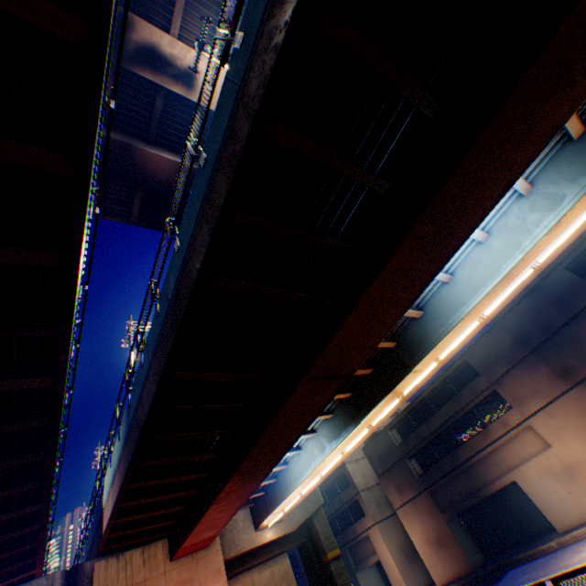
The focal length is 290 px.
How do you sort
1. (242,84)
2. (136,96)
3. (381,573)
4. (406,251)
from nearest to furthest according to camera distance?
(242,84), (406,251), (136,96), (381,573)

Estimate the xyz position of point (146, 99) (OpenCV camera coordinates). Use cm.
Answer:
(-808, -1072, 1622)

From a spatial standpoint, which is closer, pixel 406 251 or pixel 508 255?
pixel 406 251

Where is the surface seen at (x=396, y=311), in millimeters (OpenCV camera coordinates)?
(2895, 528, 8234)

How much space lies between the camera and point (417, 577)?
1087 inches

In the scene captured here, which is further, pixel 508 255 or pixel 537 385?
pixel 537 385

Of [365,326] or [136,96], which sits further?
[136,96]

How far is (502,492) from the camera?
23500 mm

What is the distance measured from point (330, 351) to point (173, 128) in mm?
17040

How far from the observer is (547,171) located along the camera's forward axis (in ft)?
29.1

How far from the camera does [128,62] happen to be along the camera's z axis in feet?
45.7

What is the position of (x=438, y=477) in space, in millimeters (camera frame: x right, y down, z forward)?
(12731, 16185, 25703)

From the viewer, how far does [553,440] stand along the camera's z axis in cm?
1991

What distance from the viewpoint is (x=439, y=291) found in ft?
36.5

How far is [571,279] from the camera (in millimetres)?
20078

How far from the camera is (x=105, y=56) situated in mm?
3889

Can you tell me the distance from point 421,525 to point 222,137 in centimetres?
3411

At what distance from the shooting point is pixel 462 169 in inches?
225

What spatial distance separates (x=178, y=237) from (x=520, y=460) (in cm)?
2755

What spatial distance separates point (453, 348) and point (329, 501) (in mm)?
33604

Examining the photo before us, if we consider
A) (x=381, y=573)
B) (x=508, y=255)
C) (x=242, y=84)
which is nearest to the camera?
(x=242, y=84)

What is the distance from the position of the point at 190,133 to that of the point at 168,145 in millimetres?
12056

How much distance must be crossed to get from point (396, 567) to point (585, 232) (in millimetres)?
32431
